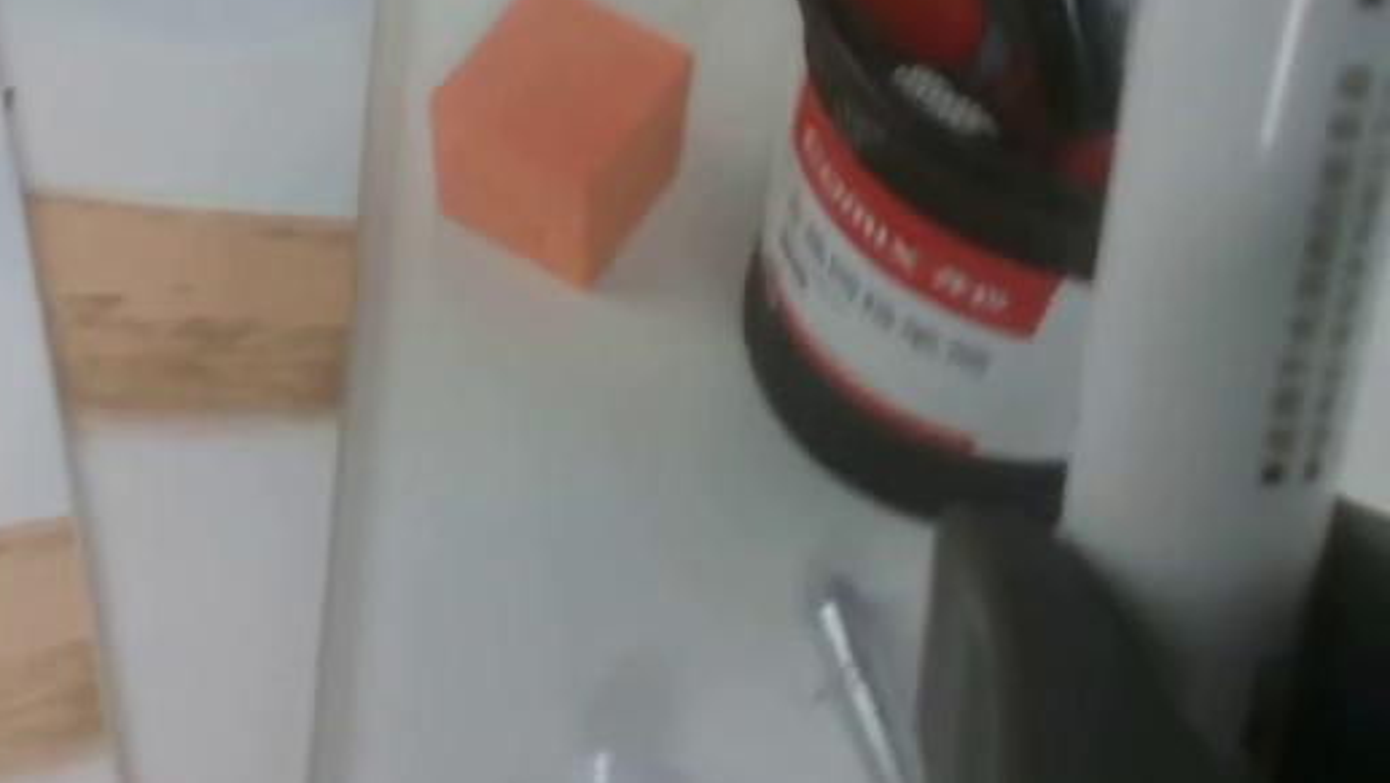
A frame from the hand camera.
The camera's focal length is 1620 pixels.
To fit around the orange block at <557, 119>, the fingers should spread 1.9 in.
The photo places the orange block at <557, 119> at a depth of 11.8 in.
